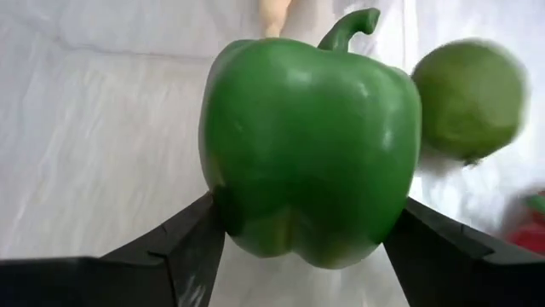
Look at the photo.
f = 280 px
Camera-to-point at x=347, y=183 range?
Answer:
Approximately 7.4 cm.
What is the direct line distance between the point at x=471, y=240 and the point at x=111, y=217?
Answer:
Approximately 18.1 cm.
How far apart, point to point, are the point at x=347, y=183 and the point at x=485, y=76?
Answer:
Approximately 9.3 cm.
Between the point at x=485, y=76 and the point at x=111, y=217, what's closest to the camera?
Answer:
The point at x=485, y=76.
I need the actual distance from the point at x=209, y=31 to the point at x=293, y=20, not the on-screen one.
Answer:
Approximately 5.9 cm.
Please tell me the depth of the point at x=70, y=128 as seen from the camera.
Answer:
Approximately 19.2 cm.
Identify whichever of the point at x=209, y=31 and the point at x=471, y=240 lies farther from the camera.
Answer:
The point at x=209, y=31.
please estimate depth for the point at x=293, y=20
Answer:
Approximately 18.8 cm.
